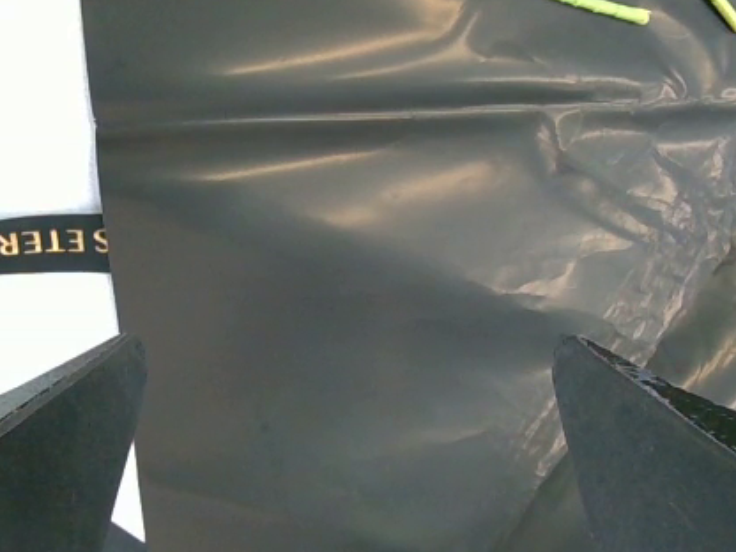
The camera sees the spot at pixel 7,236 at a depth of 26.7cm.
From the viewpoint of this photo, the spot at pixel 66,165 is 26.5cm away.
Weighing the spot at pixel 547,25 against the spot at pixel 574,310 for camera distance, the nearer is the spot at pixel 547,25.
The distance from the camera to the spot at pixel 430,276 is 31.2cm.
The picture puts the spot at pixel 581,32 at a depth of 29.4cm.
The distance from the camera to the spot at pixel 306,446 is 32.4cm.
